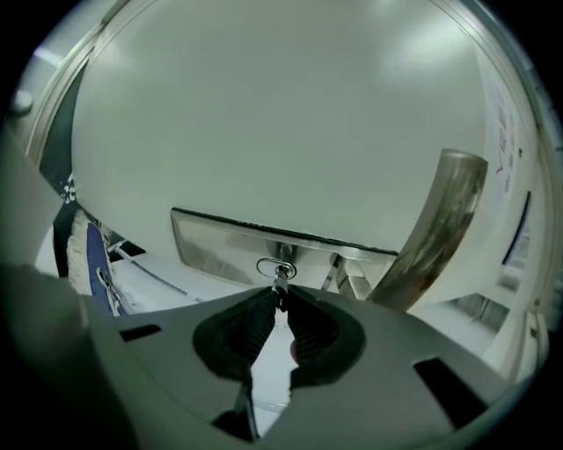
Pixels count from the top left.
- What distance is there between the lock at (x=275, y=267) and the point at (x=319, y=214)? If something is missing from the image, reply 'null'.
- 7.7 cm.
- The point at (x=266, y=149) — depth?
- 10.3 cm.
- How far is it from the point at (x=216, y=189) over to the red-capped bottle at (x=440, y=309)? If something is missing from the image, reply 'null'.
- null
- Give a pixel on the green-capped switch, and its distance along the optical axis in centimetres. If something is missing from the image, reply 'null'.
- null
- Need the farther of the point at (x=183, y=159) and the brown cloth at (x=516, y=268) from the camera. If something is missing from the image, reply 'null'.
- null
